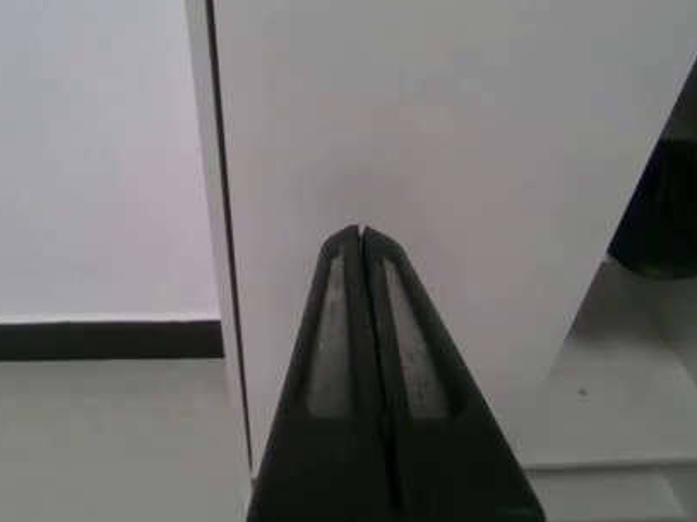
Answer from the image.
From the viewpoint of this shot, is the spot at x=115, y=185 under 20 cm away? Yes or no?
no

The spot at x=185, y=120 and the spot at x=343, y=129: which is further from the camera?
the spot at x=185, y=120

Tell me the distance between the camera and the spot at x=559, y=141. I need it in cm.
27.3 cm

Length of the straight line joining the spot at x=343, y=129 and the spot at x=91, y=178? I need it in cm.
38.1 cm

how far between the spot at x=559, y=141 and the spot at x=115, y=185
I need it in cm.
42.4 cm

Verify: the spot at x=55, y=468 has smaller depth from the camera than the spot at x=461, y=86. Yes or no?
no

